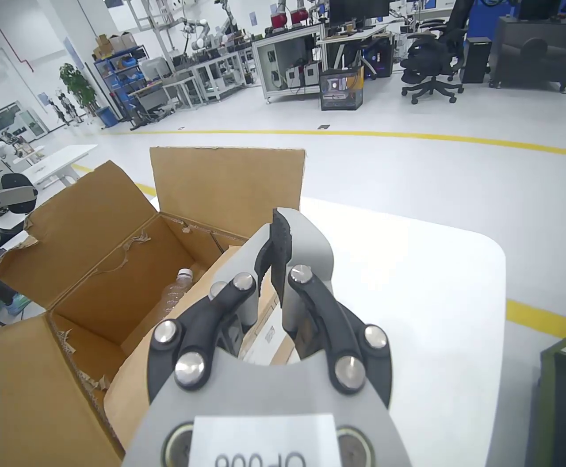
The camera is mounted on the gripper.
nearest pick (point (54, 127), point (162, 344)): point (162, 344)
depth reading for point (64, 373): 219 millimeters
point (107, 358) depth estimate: 305 millimeters
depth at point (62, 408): 183 millimeters
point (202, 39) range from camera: 4022 millimeters
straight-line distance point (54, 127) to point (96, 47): 2168 millimeters
